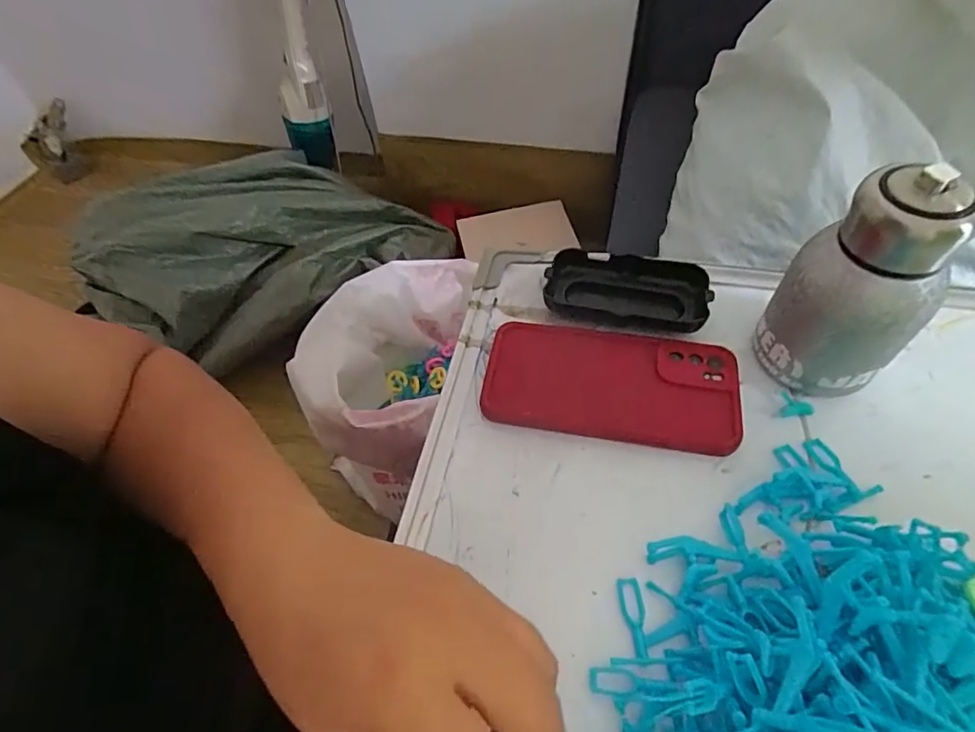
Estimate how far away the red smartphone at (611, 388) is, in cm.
34.2
